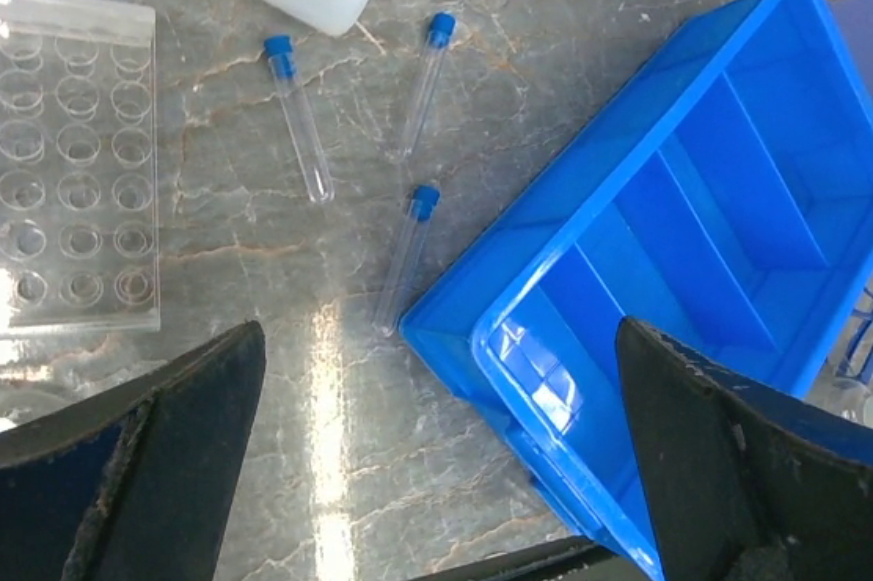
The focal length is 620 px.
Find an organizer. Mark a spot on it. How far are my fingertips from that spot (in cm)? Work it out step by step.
Where the fingertips would meet: pixel (438, 332), depth ≈ 14.9 cm
Organizer: pixel (724, 209), depth ≈ 45.6 cm
Forward = object depth - fingertip depth = 45.6 - 14.9 = 30.7 cm
Right of the fingertips ≈ 20.9 cm
Down from the fingertips ≈ -5.3 cm
Total distance = √(forward² + right² + down²) = √(30.7² + 20.9² + (-5.3)²) = 37.5 cm
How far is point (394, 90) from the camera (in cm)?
33.9
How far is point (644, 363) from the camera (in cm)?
12.7
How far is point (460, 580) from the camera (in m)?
0.35
